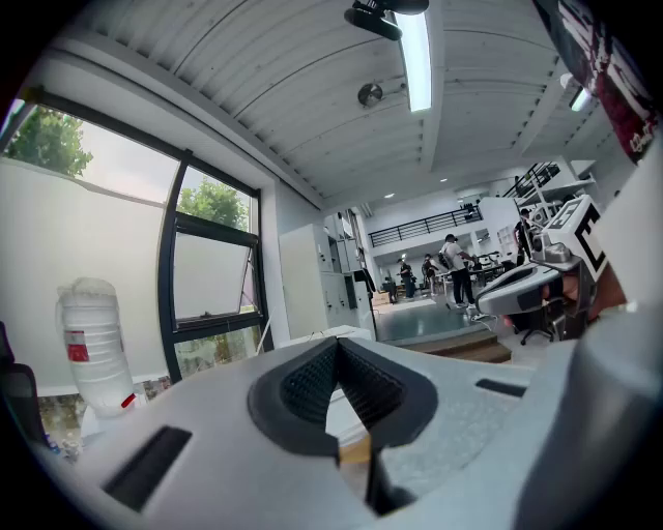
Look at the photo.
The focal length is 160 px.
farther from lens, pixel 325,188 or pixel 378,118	Pixel 325,188
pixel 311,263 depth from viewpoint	134 centimeters
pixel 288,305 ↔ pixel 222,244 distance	86 centimeters
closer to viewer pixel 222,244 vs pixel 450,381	Pixel 450,381
